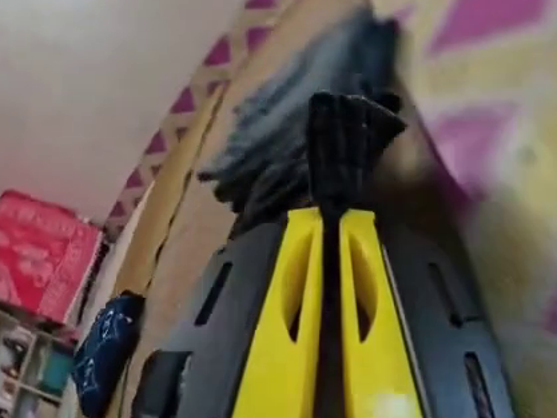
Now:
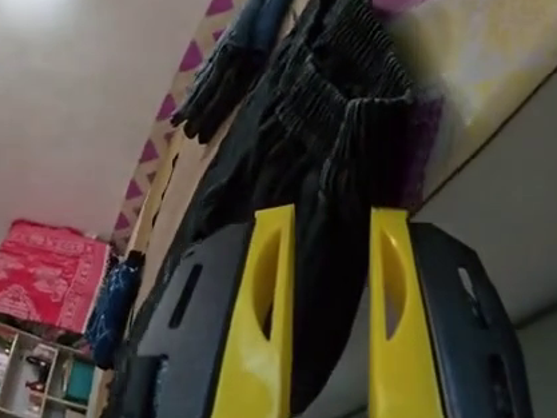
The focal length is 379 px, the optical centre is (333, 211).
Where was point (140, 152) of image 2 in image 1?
[148, 143]
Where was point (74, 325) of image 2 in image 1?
[55, 313]
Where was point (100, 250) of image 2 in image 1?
[92, 236]
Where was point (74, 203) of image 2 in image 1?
[70, 184]
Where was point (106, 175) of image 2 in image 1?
[107, 160]
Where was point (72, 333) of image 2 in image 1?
[53, 321]
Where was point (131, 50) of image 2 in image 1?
[155, 32]
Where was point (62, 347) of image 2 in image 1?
[41, 333]
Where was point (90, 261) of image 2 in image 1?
[79, 246]
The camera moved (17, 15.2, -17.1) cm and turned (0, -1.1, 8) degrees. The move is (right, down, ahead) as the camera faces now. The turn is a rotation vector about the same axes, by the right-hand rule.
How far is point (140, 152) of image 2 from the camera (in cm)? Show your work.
Same point in image 1: (148, 143)
Lens distortion: too large to triangulate
Estimated depth: about 274.7 cm
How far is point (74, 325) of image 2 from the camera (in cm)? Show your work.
Same point in image 1: (55, 313)
Lens distortion: too large to triangulate
Estimated depth: about 272.1 cm
